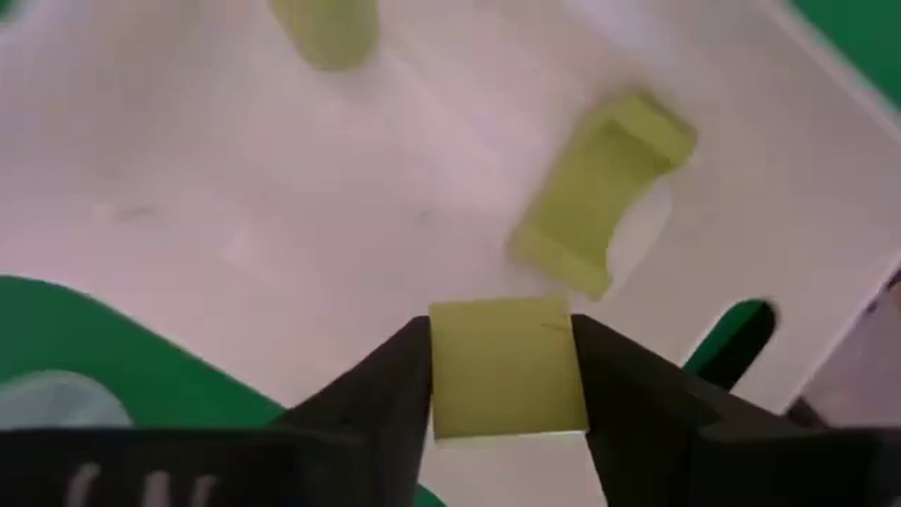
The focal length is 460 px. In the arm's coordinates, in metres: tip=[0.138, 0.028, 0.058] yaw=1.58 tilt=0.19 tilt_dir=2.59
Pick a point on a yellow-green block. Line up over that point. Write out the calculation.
Yellow-green block: at (508, 369)
Where the gripper would land: (496, 334)
Offset right in the picture ≈ -0.001 m
Offset up in the picture ≈ -0.001 m
Picture right, in the arm's axes = (cos(yaw), sin(yaw)) = (cos(1.58), sin(1.58)) = (-0.009, 1.000)
Picture up, in the arm's axes = (-sin(yaw), cos(yaw)) = (-1.000, -0.009)
Move = offset right × picture right + offset up × picture up = -0.001 × (-0.009, 1.000) + (-0.001) × (-1.000, -0.009) = (0.001, -0.001) m
Goal = tip + move = (0.138, 0.028) + (0.001, -0.001) = (0.139, 0.027) m
Distance to move = √(0.001² + (-0.001)²) = 0.001 m
Lined up before the move (within 0.02 m)? 0.001 < 0.02, so yes
